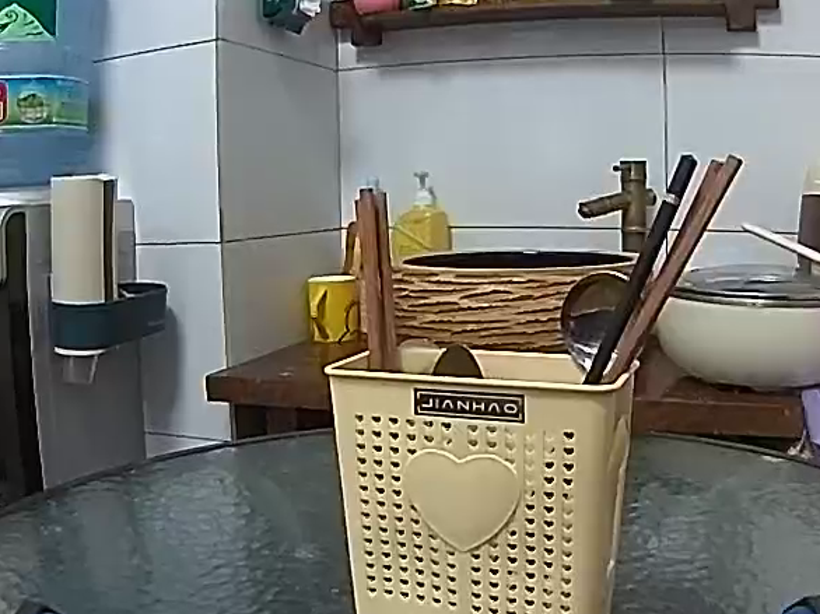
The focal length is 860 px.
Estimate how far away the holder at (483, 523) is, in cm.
42.5
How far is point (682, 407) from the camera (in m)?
0.984
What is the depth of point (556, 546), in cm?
39.1
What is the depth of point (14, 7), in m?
1.035
